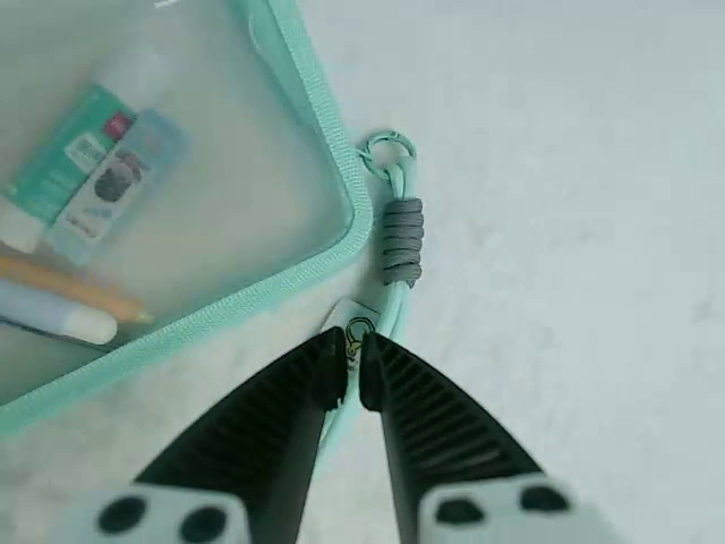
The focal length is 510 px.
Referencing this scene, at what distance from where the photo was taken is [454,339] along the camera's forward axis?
235mm

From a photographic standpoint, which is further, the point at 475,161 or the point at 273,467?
the point at 475,161

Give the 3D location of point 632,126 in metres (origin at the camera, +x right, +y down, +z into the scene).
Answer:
(0.132, -0.074, 0.260)

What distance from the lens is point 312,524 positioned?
22.0 cm

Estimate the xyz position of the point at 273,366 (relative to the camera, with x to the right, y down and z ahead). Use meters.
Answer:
(-0.023, 0.022, 0.119)

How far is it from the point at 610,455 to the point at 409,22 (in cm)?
23.0

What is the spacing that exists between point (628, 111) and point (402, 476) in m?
0.24

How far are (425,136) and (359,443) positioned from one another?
14.0 cm

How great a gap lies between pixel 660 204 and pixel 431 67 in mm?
140

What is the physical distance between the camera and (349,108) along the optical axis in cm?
22.1

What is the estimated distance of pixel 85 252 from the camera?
0.641 ft

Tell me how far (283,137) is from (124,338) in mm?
102

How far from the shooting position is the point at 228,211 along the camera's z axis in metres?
0.21

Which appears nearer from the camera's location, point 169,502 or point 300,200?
point 169,502

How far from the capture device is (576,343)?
25.3cm

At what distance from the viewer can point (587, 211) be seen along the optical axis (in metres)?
0.25

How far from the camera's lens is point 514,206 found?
0.24 m

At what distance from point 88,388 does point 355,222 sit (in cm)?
12.1

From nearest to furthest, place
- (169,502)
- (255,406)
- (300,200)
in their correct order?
(169,502) → (255,406) → (300,200)

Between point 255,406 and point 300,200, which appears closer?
point 255,406

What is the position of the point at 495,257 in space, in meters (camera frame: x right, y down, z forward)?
(0.058, -0.007, 0.241)

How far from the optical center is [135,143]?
0.20 metres

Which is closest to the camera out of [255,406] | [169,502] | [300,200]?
[169,502]
